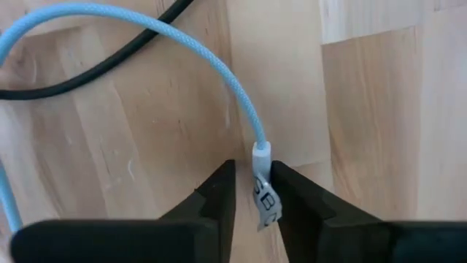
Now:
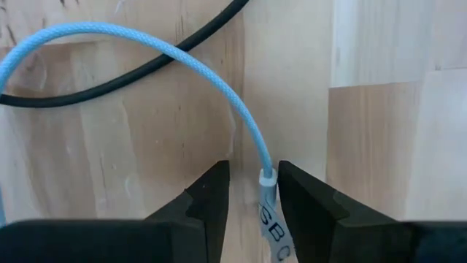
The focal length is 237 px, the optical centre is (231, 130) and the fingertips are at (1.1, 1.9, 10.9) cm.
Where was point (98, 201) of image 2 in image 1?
[105, 188]
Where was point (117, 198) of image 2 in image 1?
[123, 183]
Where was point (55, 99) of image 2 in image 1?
[48, 89]
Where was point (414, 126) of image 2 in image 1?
[418, 74]
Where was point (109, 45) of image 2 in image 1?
[93, 29]
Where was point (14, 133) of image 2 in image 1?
[15, 126]
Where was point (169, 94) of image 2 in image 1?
[159, 71]
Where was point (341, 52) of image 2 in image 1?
[329, 2]
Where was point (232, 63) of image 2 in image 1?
[217, 30]
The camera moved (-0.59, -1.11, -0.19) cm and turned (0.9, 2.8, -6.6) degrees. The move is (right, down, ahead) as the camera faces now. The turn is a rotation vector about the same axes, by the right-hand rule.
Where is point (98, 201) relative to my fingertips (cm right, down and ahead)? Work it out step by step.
Match in image 1: (105, 188)
Lens distortion: small
Without the rotation = (105, 188) rotated by (-0.9, -2.8, 6.6) degrees = (83, 178)
Parallax in y = 178 - 201 = -23 px
Pixels from centre = 178 - 130 = 48 px
Depth = (focal length * move down - pixels from centre * move ahead) / parallax = (237 * (-1.11) - 48 * (-0.19)) / (-23) = (-263.07 - (-9.12)) / (-23) = -253.95 / (-23) = 11.0 cm
Right of the camera = (x - centre x) * depth / focal length = (98 - 231) * 11.0 / 237 = -6.2 cm
Down from the camera = (y - centre y) * depth / focal length = (201 - 130) * 11.0 / 237 = 3.3 cm
From the fingertips = (right, down, depth) - fingertips = (-6.2, 3.3, 11.0) - (1.1, 1.9, 10.9) = (-7.3, 1.4, 0.1) cm
Is that point where the fingertips would close? no
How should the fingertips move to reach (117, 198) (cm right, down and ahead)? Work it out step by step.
Match in image 1: (123, 183)
Lens distortion: small
Without the rotation = (123, 183) rotated by (-0.9, -2.8, 6.6) degrees = (103, 174)
Parallax in y = 174 - 198 = -24 px
Pixels from centre = 174 - 130 = 44 px
Depth = (focal length * move down - pixels from centre * move ahead) / parallax = (237 * (-1.11) - 44 * (-0.19)) / (-24) = (-263.07 - (-8.36)) / (-24) = -254.71 / (-24) = 10.6 cm
Right of the camera = (x - centre x) * depth / focal length = (117 - 231) * 10.6 / 237 = -5.1 cm
Down from the camera = (y - centre y) * depth / focal length = (198 - 130) * 10.6 / 237 = 3.0 cm
From the fingertips = (right, down, depth) - fingertips = (-5.1, 3.0, 10.6) - (1.1, 1.9, 10.9) = (-6.2, 1.1, -0.3) cm
Is that point where the fingertips would close? no
